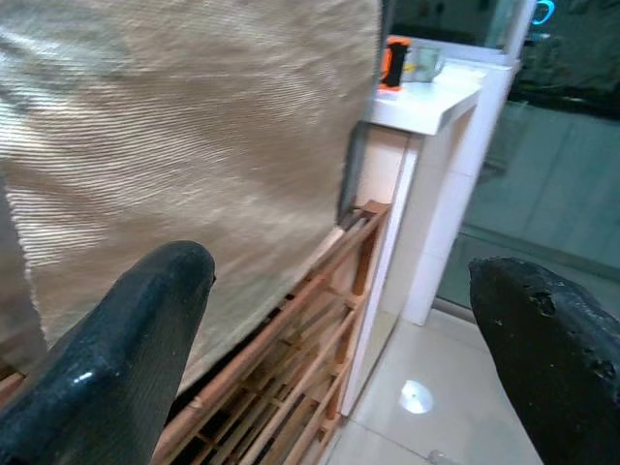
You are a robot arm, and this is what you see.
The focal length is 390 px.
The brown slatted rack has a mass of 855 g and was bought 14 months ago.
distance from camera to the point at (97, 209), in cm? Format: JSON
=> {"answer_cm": 17.9}
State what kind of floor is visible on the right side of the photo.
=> A pale, shiny tiled floor
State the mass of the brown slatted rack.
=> 855 g
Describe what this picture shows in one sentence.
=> Two dark gripper fingers frame a beige ribbed cloth above a brown slatted rack, with a white counter holding a few small items and a pale tiled floor to the right.
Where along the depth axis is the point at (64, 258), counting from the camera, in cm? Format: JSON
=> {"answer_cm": 17.7}
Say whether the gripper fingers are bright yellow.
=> No, they are dark.
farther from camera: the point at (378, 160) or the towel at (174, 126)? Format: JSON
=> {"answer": "point at (378, 160)"}
